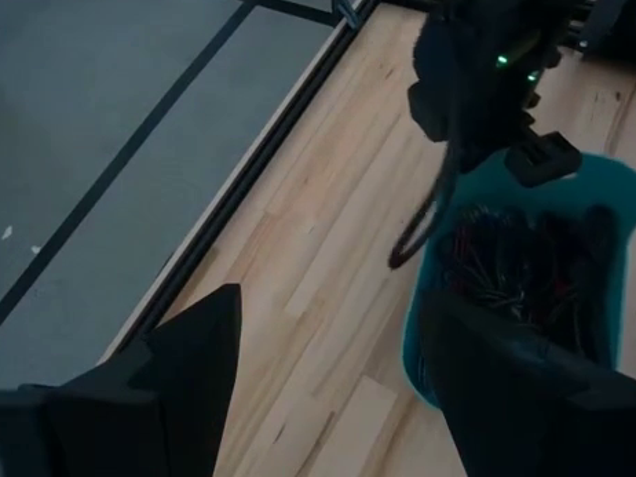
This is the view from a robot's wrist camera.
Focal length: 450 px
Query: Which way, and how far, should the hand shift sideways to be centered on the bin @ (624, 195), in m? No need to be exact.
Result: 0.29 m to the right
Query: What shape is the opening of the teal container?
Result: Rectangular with rounded corners
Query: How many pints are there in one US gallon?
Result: Eight pints
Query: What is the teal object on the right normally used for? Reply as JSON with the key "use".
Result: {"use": "holding and storing items"}
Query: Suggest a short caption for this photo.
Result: Robot workspace on a wooden tabletop
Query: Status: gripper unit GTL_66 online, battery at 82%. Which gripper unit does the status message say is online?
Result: The gripper unit that is online is GTL_66.
Query: How far does the hand have to reach forward to get level with the bin @ (624, 195), in m? No need to be exact.
Result: 0.29 m
